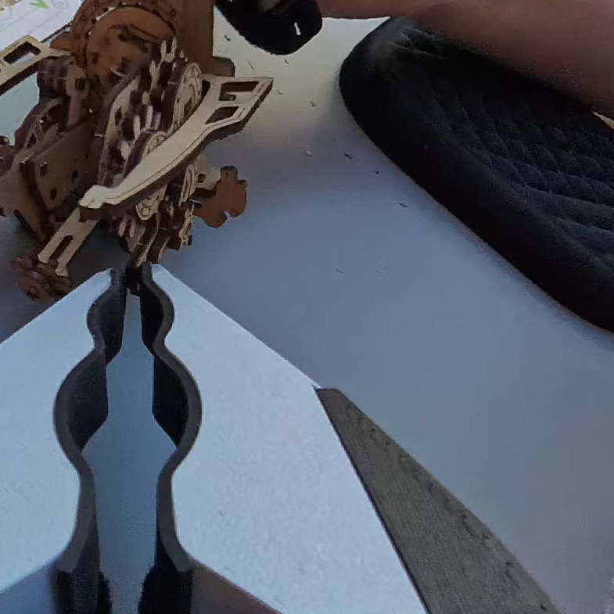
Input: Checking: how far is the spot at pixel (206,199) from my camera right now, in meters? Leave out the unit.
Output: 0.166
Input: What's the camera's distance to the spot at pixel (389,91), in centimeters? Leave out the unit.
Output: 29.6
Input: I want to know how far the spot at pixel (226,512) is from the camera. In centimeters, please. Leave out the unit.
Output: 7.5
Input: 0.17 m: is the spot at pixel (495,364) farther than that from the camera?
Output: yes
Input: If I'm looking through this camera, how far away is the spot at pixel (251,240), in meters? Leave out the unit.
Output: 0.229
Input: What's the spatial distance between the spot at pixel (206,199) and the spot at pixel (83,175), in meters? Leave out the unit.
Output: 0.034
